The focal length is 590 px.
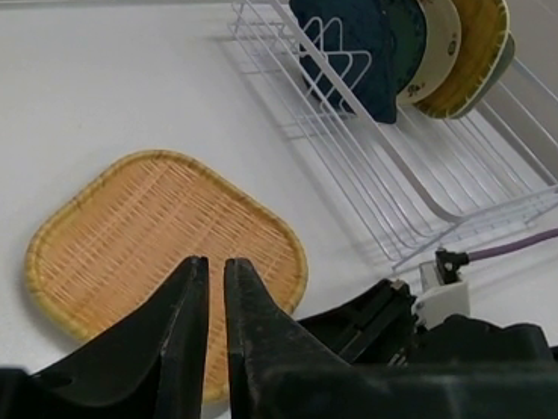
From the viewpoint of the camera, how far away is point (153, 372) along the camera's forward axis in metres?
0.08

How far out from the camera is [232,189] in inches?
21.71

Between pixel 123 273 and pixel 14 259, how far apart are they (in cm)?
8.4

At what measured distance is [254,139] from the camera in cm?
64.4

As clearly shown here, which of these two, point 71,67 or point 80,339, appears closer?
point 80,339

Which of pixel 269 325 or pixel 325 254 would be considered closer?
pixel 269 325

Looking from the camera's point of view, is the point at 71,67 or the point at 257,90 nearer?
the point at 71,67

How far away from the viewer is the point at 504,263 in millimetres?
673

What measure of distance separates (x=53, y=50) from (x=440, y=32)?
44.6 centimetres

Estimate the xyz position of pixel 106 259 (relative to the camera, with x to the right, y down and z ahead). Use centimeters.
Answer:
(-13.7, 3.9, 46.0)

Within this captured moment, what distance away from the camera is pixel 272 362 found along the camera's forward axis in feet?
0.27

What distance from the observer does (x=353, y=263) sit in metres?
0.58

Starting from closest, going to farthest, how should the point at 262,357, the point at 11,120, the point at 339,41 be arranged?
the point at 262,357, the point at 11,120, the point at 339,41

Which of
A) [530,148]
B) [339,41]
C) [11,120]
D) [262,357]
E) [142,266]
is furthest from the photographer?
[530,148]

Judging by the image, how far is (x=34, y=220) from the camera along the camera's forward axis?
0.47m

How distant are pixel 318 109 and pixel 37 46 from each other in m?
0.33

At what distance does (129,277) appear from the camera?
1.506 ft

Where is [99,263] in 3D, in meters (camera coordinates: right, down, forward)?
(-0.141, 0.043, 0.456)

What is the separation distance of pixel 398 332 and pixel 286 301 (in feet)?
0.39

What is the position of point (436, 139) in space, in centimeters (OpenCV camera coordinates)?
(20.3, -9.0, 78.1)

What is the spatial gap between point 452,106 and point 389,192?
0.465 ft

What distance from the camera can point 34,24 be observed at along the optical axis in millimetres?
627

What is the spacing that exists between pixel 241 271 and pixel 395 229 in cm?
52.8
